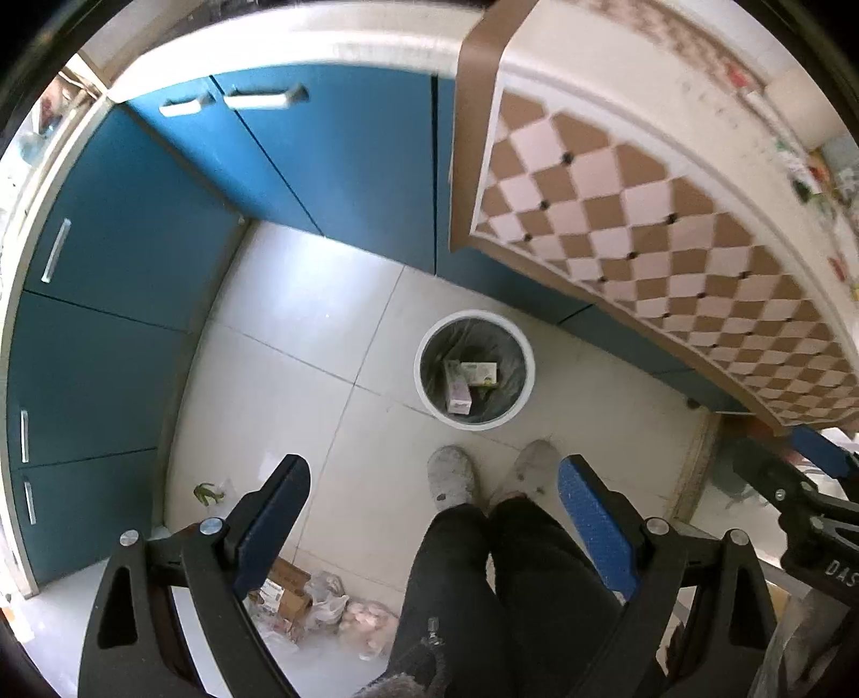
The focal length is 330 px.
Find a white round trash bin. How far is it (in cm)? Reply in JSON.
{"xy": [524, 376], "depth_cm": 67.1}
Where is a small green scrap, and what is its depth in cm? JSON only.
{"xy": [207, 493], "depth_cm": 89.5}
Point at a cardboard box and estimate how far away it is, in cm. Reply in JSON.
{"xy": [292, 605], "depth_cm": 73.5}
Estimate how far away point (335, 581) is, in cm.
86.1
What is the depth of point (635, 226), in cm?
27.4
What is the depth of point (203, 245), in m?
0.756
